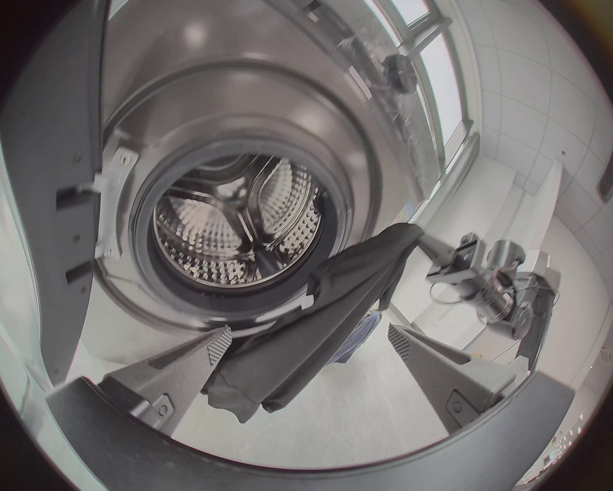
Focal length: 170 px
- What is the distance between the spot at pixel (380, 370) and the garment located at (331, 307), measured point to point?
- Just about 1138mm.
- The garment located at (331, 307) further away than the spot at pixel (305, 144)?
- yes
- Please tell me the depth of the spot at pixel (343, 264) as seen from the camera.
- Maybe 210mm.
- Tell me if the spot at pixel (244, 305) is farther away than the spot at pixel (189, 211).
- no
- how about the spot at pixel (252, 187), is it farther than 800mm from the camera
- no
